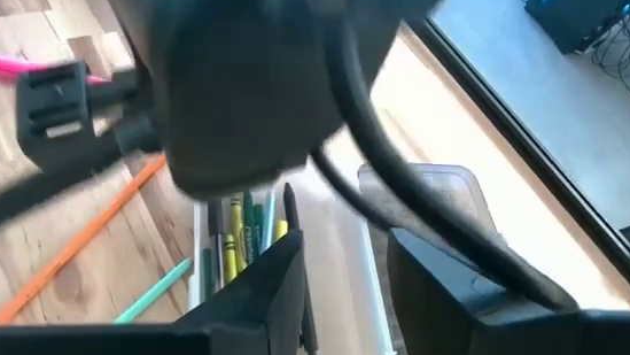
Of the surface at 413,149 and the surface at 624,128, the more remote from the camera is the surface at 624,128.
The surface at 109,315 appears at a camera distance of 24.7 cm.
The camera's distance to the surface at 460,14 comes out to 226.5 cm.
